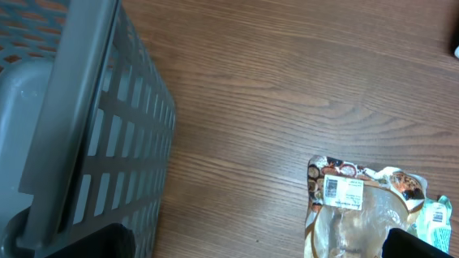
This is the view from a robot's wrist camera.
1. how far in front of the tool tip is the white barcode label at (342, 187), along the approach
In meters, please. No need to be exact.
0.21 m
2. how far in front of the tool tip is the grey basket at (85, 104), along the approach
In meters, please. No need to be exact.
0.03 m
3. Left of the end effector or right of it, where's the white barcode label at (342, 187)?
Right
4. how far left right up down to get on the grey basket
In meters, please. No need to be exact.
0.07 m to the left; 0.04 m up
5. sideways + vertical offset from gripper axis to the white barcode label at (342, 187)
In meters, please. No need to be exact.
0.11 m to the right; 0.12 m down
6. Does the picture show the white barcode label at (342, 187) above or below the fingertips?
Above
